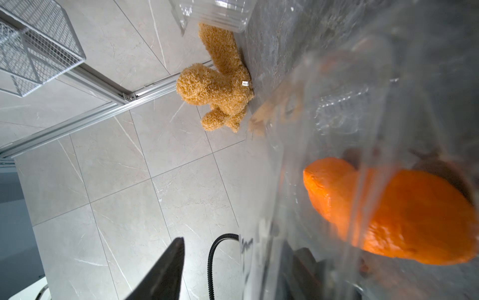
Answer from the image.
### For the gripper to line up with the teddy bear, what vertical move in the gripper's own frame is needed? (Unit: cm) Round it.
Target offset 4 cm up.

### Does aligning the hand with the teddy bear involve moving right? Yes or no?
no

### I want to know how far the teddy bear is from the camera. (Unit: cm) Round it.
Depth: 35 cm.

